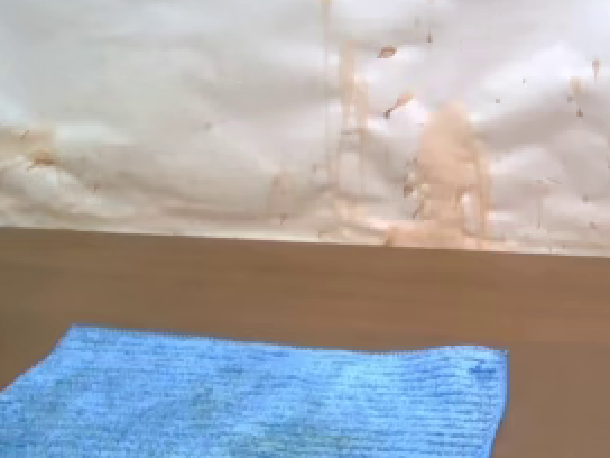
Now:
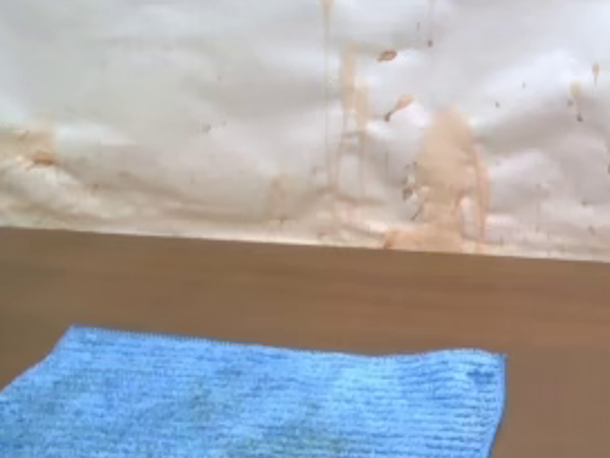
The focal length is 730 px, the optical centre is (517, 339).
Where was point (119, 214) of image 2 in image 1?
[120, 213]
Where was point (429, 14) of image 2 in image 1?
[428, 10]
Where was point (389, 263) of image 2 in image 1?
[390, 260]
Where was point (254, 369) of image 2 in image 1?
[256, 367]
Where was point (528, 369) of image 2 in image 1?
[529, 365]
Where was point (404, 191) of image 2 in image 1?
[405, 188]
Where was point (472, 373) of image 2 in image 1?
[473, 370]
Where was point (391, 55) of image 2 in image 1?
[390, 51]
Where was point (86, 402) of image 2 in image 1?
[88, 401]
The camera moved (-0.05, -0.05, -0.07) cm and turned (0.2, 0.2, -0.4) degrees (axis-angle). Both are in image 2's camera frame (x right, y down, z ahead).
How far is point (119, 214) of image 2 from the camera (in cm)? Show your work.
Same point in image 1: (120, 213)
Lens distortion: small
Corrected for the turn = (120, 213) rotated by (-0.2, -0.2, 0.4) degrees = (118, 213)
Disparity in x = 118 - 119 = -1 px, too small to triangulate
Depth by eye ≈ 64.6 cm
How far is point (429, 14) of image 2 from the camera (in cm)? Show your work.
Same point in image 1: (428, 10)
Lens distortion: small
Corrected for the turn = (428, 10) rotated by (-0.2, -0.2, 0.4) degrees = (428, 12)
Disparity in y = 12 - 14 = -2 px, too small to triangulate
Depth by eye ≈ 55.1 cm
